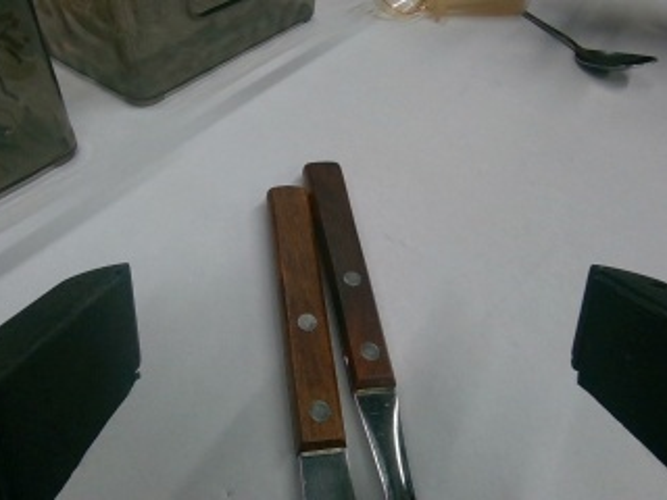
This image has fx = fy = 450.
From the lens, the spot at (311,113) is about 22.7cm away.
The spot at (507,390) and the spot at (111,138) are 18.5cm apart.
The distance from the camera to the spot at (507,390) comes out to 14.5cm.
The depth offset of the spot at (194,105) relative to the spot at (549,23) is -12.9cm.
